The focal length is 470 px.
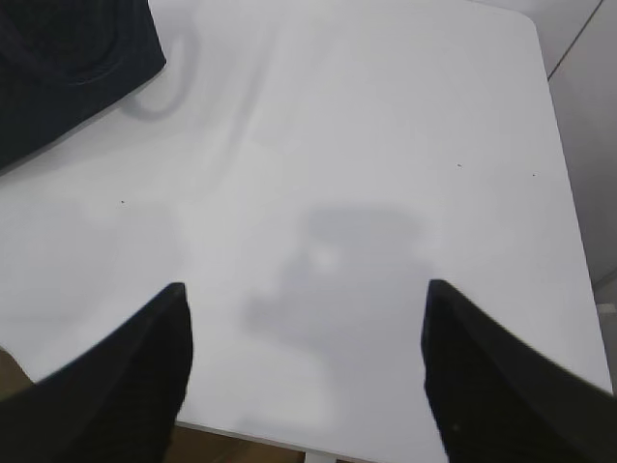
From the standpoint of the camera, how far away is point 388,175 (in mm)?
450

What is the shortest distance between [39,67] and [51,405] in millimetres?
349

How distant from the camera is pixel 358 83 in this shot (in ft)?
1.690

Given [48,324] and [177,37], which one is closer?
[48,324]

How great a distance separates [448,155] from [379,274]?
0.161 m

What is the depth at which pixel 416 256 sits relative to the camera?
1.329 ft

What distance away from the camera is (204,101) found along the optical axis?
469 mm

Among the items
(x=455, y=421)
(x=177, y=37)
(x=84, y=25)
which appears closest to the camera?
(x=455, y=421)

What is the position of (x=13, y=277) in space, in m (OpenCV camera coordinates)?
(-0.214, 0.034, 0.350)

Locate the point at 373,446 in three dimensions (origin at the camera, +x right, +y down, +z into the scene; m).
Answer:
(0.043, 0.142, 0.322)

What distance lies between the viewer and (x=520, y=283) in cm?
40.5

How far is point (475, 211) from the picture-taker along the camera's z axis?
440 millimetres

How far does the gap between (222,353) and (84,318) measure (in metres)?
0.101

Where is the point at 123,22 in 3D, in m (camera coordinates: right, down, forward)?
(-0.134, -0.151, 0.341)

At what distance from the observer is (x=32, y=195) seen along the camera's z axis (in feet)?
1.272

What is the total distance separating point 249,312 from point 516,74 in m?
0.431

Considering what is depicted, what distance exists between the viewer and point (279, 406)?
327mm

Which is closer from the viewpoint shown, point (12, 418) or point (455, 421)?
point (12, 418)

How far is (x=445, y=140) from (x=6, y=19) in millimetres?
386

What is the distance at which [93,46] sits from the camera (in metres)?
0.337

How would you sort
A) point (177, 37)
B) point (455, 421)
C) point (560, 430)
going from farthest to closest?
point (177, 37), point (455, 421), point (560, 430)

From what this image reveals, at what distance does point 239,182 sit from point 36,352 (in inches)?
7.84
